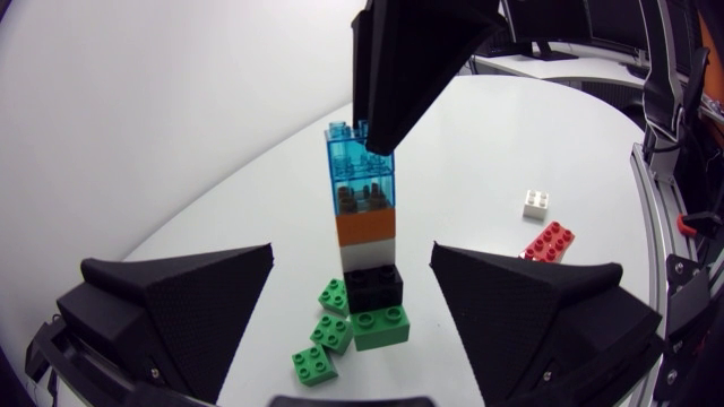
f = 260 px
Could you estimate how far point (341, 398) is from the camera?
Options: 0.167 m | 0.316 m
0.167 m

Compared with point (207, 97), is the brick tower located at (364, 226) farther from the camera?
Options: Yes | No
No

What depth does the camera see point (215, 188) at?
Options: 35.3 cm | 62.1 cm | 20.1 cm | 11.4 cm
62.1 cm

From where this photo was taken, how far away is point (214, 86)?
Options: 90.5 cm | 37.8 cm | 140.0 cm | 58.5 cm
58.5 cm

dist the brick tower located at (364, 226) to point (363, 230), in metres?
0.002 m.

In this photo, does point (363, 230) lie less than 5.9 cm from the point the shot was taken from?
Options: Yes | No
No

